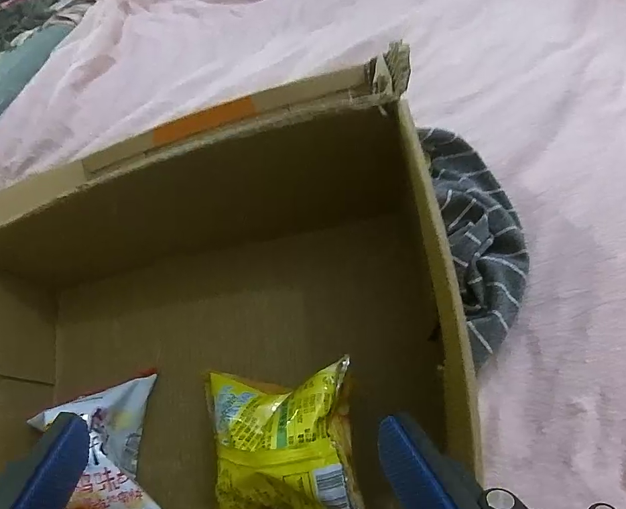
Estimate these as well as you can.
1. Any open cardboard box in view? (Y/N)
Y
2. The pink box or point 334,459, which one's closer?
not in this picture
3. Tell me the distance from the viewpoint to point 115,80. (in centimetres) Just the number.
53.7
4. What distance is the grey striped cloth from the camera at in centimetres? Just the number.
23.0
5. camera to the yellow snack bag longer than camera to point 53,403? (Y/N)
N
